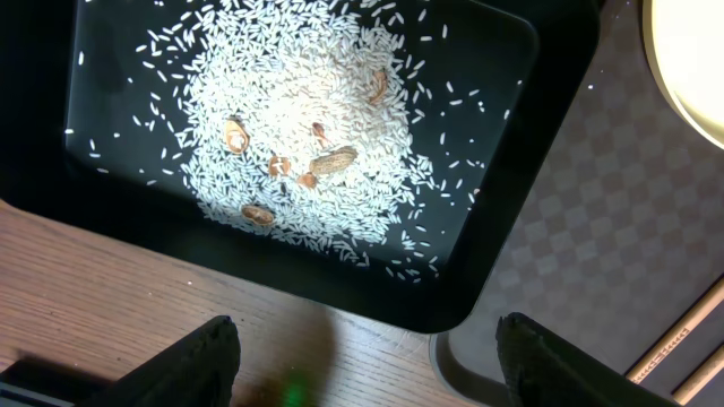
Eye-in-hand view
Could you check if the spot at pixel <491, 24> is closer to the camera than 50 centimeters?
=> yes
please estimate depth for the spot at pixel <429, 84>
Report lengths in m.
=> Looks like 0.204 meters.
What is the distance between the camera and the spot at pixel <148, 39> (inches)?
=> It's roughly 8.0 inches from the lens.
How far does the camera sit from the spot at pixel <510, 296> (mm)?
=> Approximately 240 millimeters.
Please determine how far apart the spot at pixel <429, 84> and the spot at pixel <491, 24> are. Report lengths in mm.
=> That's roughly 44 millimeters.
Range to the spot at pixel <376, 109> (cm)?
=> I'd say 20.7 centimeters.
